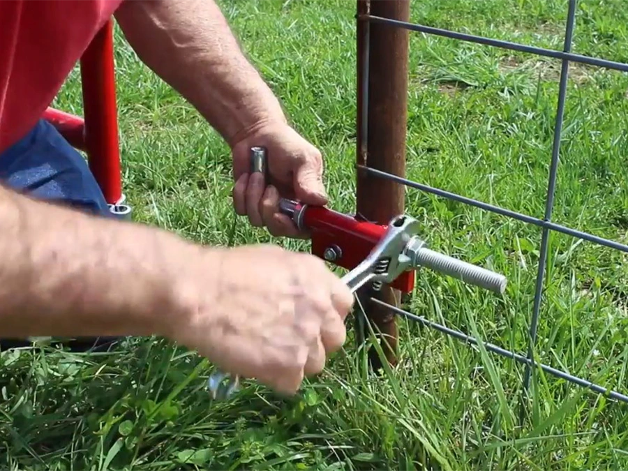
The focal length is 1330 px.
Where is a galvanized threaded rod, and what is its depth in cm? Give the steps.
Location: (457, 268)
Opposite edges: (406, 250), (505, 286)
Span in pixels = √((505 - 406)² + (286 - 250)²) = 105 px
Real span ≈ 9.8 cm
Distance from the camera = focal length · real span / span in pixels = 1330 · 9.8 / 105 = 124.1 cm
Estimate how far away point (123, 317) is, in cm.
104.7
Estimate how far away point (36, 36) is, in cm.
136.9
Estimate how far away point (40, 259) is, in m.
1.016
